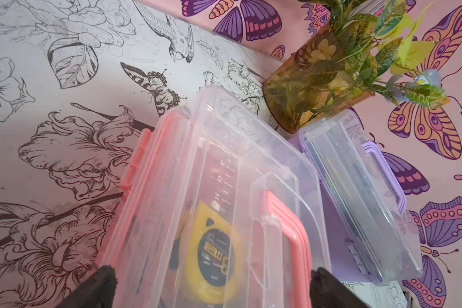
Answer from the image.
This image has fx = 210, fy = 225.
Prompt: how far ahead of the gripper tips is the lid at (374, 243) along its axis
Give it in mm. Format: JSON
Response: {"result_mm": 168}

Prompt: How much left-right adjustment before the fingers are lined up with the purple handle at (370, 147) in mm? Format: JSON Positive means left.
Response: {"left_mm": -275}

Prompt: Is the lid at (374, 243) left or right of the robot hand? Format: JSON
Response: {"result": "right"}

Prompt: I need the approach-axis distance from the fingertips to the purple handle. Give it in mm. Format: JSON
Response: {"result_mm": 279}

